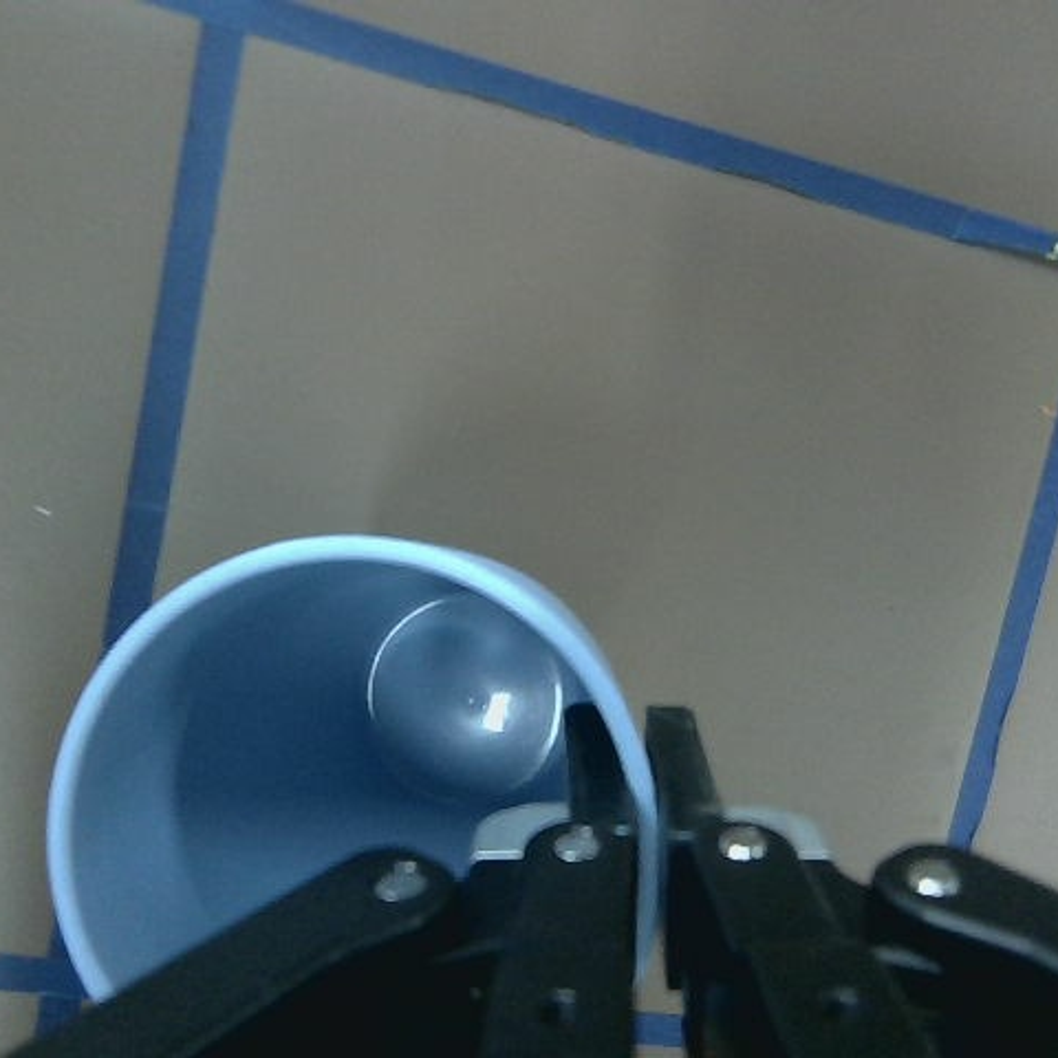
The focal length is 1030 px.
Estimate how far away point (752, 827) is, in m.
0.120
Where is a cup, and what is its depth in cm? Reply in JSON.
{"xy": [276, 750], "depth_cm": 20.3}
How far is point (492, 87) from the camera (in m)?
0.250
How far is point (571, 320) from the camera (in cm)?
26.1
